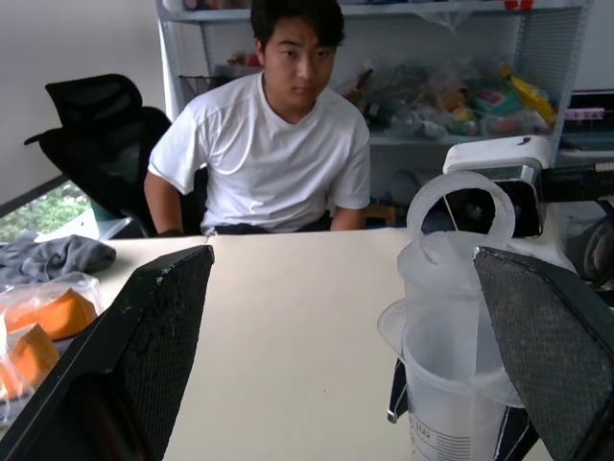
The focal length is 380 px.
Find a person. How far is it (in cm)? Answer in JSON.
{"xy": [279, 145], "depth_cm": 93.6}
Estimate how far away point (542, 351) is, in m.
0.072
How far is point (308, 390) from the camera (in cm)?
36.9
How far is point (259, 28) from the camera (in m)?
0.774
